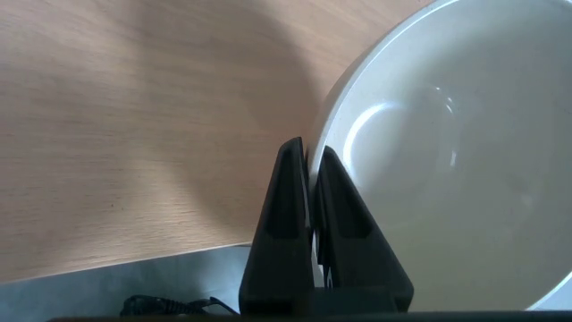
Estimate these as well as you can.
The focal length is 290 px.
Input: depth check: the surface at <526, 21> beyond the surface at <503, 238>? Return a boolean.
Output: False
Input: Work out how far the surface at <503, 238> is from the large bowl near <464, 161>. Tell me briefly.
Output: My estimate is 5.2 centimetres.
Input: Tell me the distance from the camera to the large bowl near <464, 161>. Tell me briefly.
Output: Depth: 19.2 centimetres.
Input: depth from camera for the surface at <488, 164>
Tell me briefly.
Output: It's about 18.7 centimetres away.
